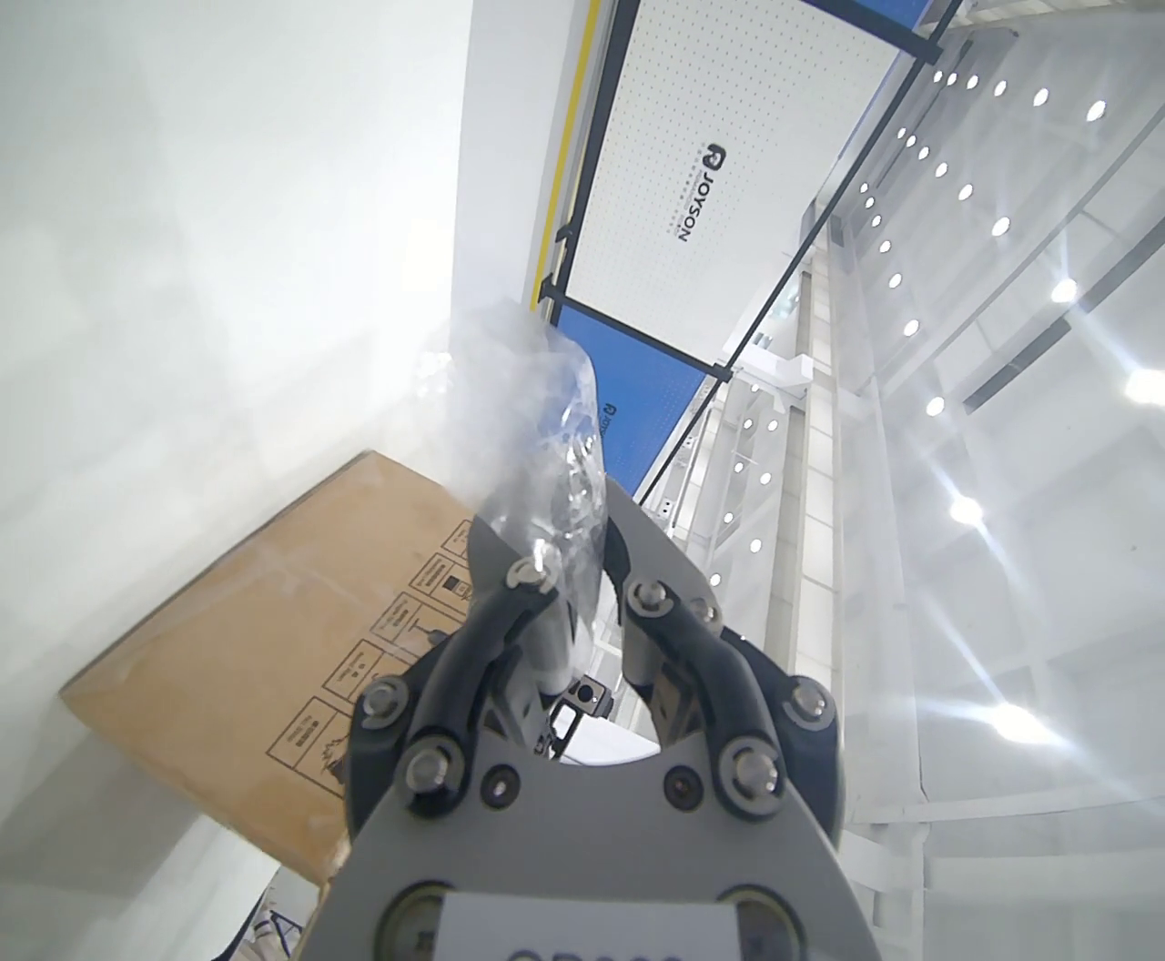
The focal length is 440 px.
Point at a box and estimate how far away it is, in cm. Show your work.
Pixel: (274, 637)
Edges: (187, 796), (405, 469)
Size in pixels = √((405 − 187)² + (796 − 469)²) = 393 px
Physical size ≈ 23.0 cm
Distance = focal length × physical size / size in pixels = 440 × 23.0 / 393 = 25.8 cm
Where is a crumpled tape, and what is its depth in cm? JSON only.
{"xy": [546, 474], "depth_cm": 10.9}
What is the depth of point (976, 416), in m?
4.708
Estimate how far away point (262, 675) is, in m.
0.229
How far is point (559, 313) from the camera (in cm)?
259.2
